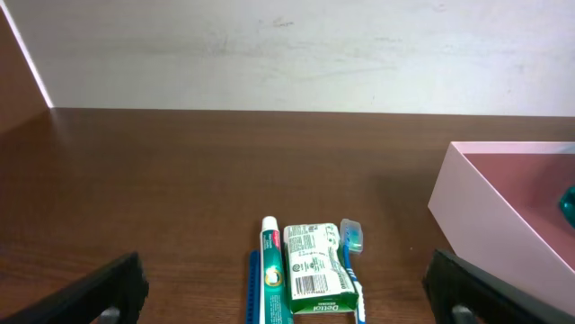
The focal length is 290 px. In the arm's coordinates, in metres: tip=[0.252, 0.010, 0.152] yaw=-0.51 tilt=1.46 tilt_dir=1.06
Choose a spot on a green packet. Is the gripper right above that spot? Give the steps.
Green packet: at (322, 292)
Where the gripper would land: below the image
Gap right in the image ≈ 0.029 m
Gap up in the image ≈ 0.079 m
Image right, in the arm's axes = (cos(yaw), sin(yaw)) = (cos(-0.51), sin(-0.51)) = (0.873, -0.488)
Image up, in the arm's axes = (-sin(yaw), cos(yaw)) = (0.488, 0.873)
Move = gap right × image right + gap up × image up = 0.029 × (0.873, -0.488) + 0.079 × (0.488, 0.873) = (0.064, 0.055) m
New position = tip + move = (0.252, 0.010) + (0.064, 0.055) = (0.316, 0.065) m
Distance to move = √(0.064² + 0.055²) = 0.084 m
Lined up (within 0.02 m)? 0.084 ≥ 0.02, so no
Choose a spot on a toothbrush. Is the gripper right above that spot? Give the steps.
Toothbrush: at (350, 228)
Where the gripper would land: below the image
Gap right in the image ≈ 0.070 m
Gap up in the image ≈ 0.171 m
Image right, in the arm's axes = (cos(yaw), sin(yaw)) = (cos(-0.51), sin(-0.51)) = (0.873, -0.488)
Image up, in the arm's axes = (-sin(yaw), cos(yaw)) = (0.488, 0.873)
Move = gap right × image right + gap up × image up = 0.070 × (0.873, -0.488) + 0.171 × (0.488, 0.873) = (0.145, 0.115) m
New position = tip + move = (0.252, 0.010) + (0.145, 0.115) = (0.397, 0.125) m
Distance to move = √(0.145² + 0.115²) = 0.185 m
Lined up (within 0.02 m)? 0.185 ≥ 0.02, so no
